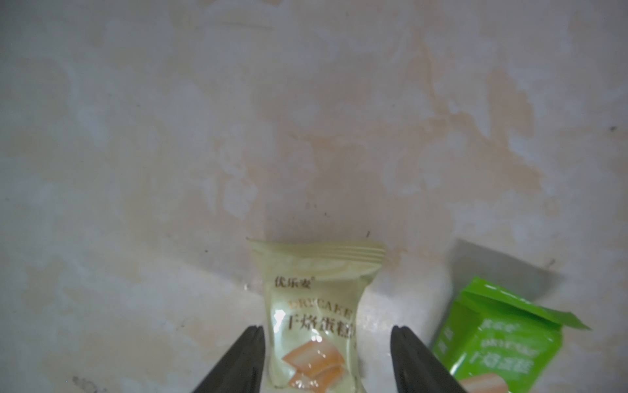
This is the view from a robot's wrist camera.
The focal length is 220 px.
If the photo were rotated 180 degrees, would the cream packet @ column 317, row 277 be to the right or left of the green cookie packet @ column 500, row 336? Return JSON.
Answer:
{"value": "right"}
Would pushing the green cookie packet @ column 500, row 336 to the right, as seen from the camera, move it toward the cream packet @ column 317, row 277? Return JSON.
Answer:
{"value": "no"}
